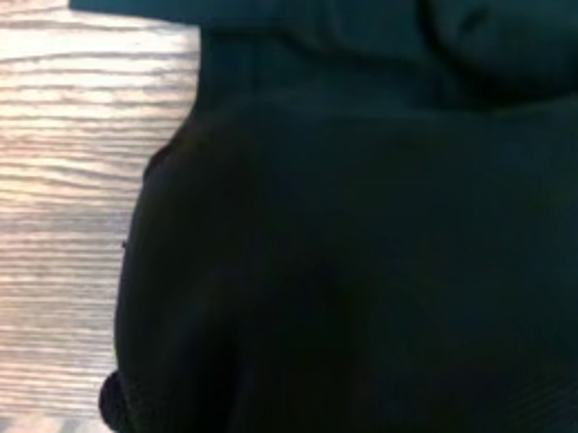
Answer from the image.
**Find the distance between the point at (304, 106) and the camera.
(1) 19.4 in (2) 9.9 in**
(2)

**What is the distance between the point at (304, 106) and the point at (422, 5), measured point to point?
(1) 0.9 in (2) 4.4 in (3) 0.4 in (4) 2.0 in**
(4)

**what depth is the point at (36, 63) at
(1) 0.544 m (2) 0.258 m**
(2)

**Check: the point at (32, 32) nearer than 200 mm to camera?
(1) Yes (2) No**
(2)

